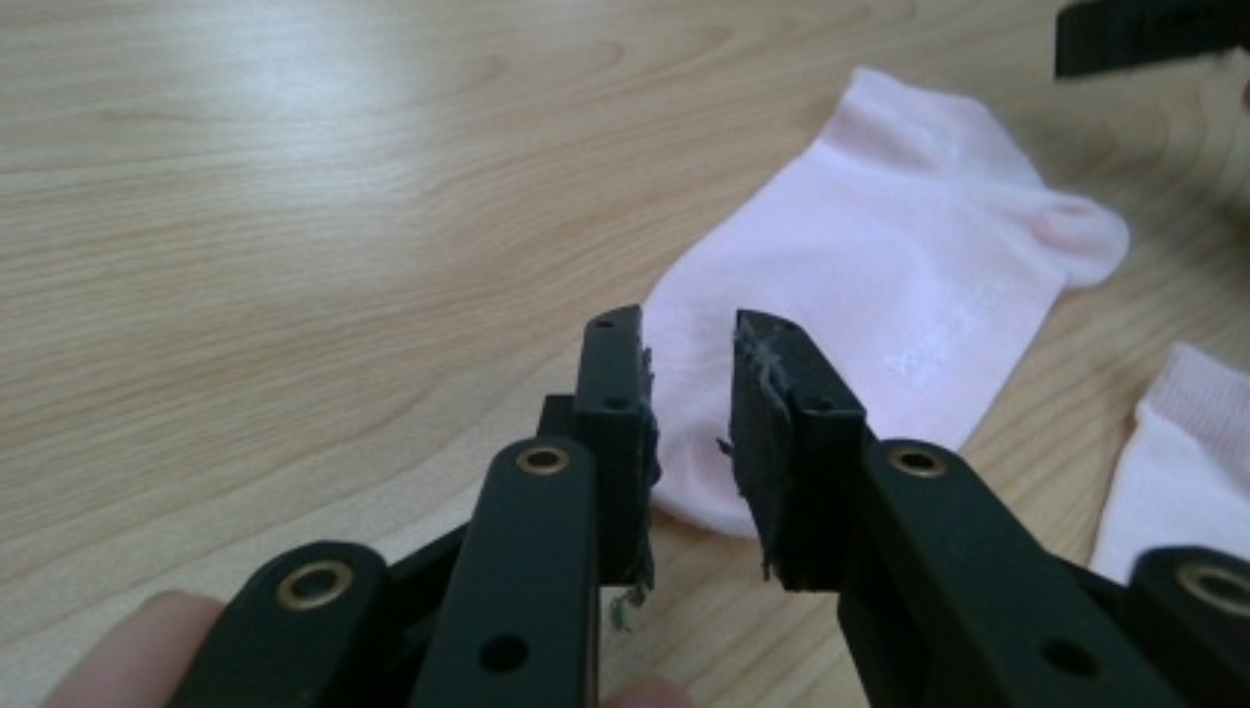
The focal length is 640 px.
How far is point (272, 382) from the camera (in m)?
0.114
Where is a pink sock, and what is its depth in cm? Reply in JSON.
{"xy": [909, 243], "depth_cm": 17.6}
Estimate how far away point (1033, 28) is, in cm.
30.8
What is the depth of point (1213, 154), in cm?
27.0
